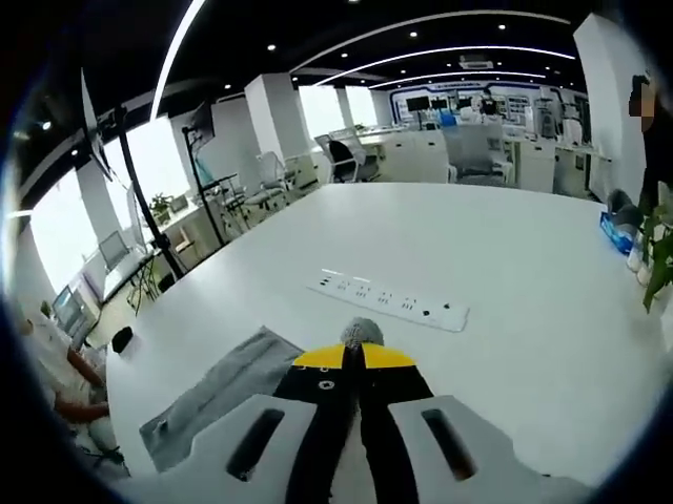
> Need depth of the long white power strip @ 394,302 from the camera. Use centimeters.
roughly 33.4cm
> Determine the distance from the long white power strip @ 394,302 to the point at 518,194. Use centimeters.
roughly 58.5cm
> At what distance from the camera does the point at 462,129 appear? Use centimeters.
roughly 168.9cm
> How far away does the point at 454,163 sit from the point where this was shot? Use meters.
roughly 1.720m
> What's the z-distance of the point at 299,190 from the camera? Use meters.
roughly 3.930m
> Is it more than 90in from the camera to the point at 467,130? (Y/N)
N
